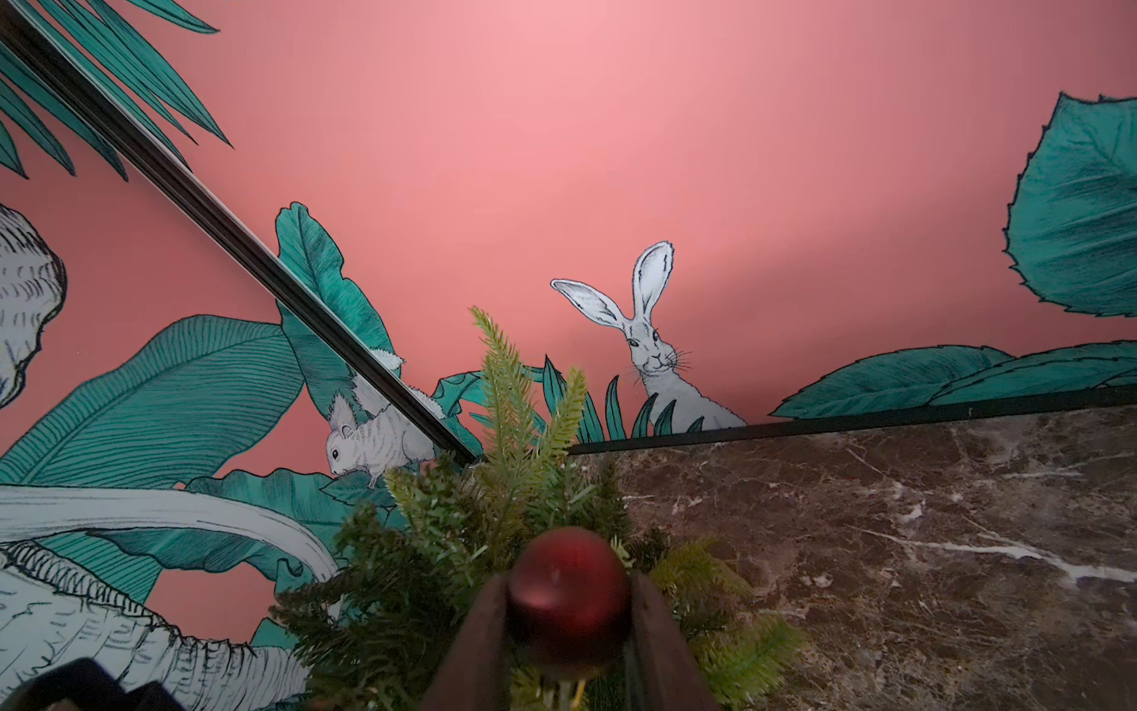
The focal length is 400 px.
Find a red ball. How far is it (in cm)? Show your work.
Location: (570, 586)
Edge pixels: (509, 603), (630, 603)
Span in pixels = 630 - 509 = 121 px
Physical span ≈ 2.5 cm
Depth = focal length · physical span / span in pixels = 400 · 2.5 / 121 = 8.3 cm
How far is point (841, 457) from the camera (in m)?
0.460
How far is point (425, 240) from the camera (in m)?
0.544
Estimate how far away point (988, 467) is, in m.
0.381
